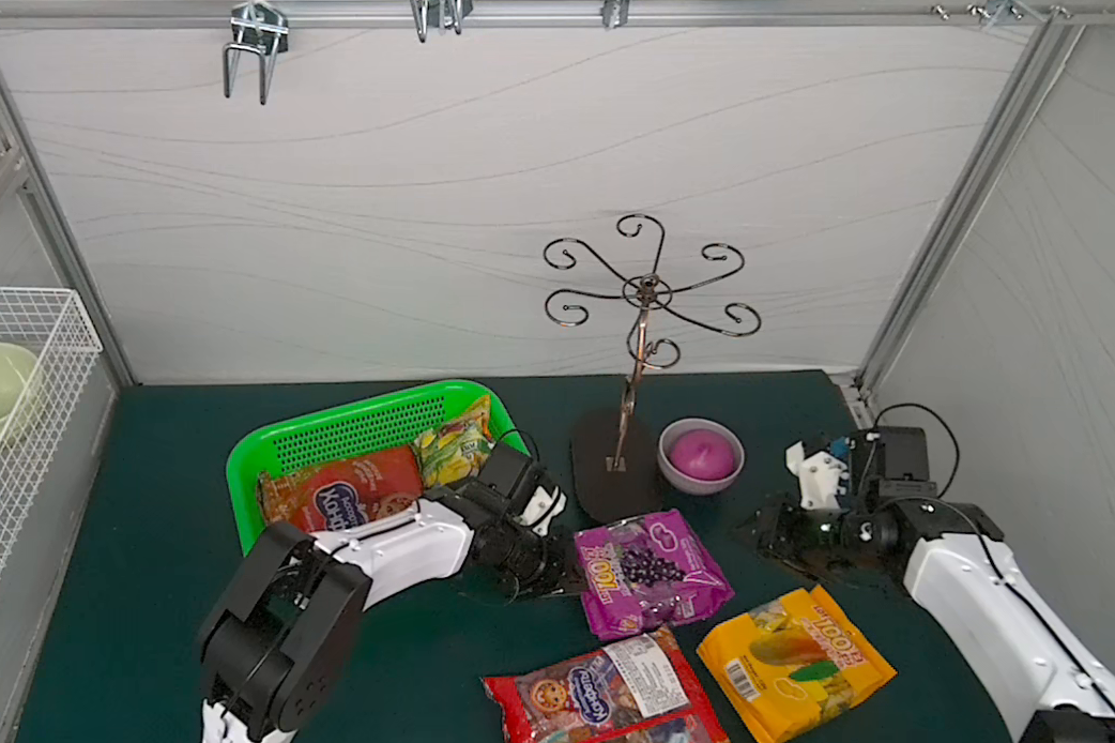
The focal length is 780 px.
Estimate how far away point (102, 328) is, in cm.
115.5
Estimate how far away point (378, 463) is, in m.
1.076
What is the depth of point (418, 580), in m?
0.697
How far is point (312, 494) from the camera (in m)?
1.026
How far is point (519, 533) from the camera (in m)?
0.853
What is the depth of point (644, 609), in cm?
91.9
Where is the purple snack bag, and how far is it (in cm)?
(647, 575), 95.8 cm
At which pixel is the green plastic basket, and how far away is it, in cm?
(392, 423), 110.8 cm
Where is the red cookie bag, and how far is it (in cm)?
(312, 497), 102.1 cm
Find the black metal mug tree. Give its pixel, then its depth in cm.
(617, 456), 109.9 cm
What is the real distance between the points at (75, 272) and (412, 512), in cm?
68.8
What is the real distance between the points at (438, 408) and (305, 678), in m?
0.625
